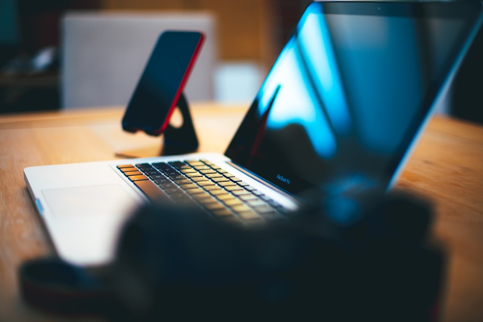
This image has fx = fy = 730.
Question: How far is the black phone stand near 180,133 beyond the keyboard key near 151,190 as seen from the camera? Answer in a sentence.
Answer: The extra depth of the black phone stand near 180,133 over the keyboard key near 151,190 is 24.6 centimetres.

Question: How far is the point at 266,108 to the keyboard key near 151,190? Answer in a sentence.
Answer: The distance from the point at 266,108 to the keyboard key near 151,190 is 17.8 centimetres.

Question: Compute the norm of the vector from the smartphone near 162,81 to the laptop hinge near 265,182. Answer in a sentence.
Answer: As the crow flies, the smartphone near 162,81 to the laptop hinge near 265,182 is 27.4 centimetres.

